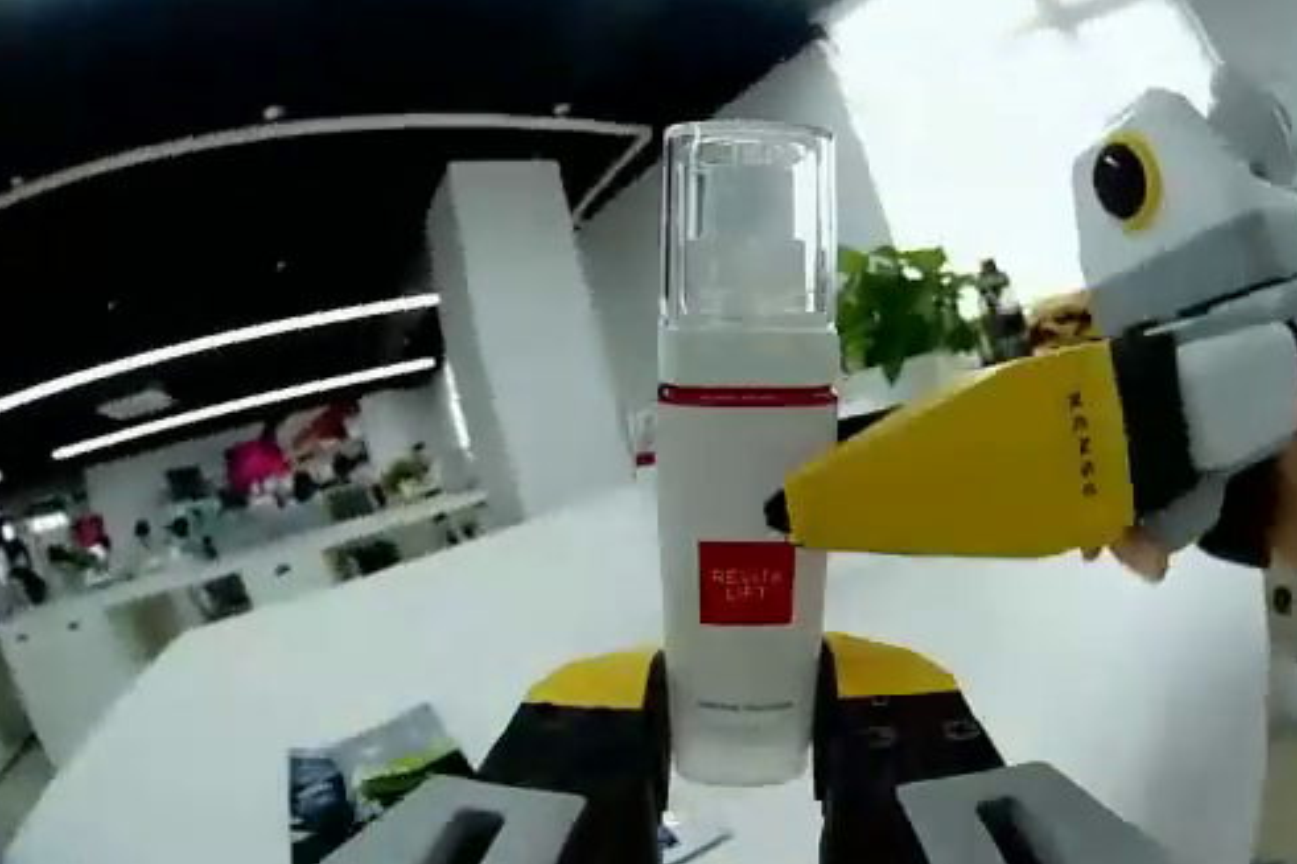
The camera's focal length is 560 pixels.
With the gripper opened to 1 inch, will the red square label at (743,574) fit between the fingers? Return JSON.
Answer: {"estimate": true}
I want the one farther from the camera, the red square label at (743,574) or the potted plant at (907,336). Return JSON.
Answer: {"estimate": "potted plant"}
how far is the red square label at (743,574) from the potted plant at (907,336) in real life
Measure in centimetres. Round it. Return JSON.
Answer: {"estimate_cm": 92}
